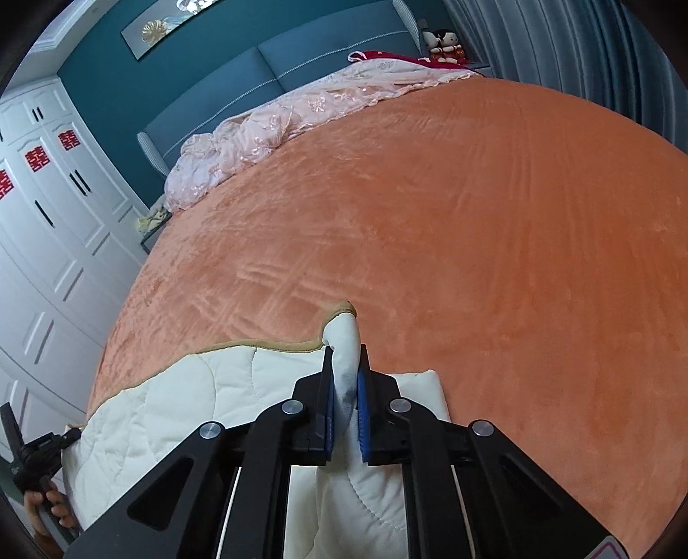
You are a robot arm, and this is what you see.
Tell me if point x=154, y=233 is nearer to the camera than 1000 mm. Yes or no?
No.
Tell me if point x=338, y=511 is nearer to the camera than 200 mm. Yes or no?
Yes.
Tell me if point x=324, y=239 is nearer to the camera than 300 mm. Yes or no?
No.
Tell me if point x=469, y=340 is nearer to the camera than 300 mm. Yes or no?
Yes.
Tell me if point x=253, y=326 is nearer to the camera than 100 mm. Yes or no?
No.
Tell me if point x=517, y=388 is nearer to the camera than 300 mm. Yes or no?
Yes.
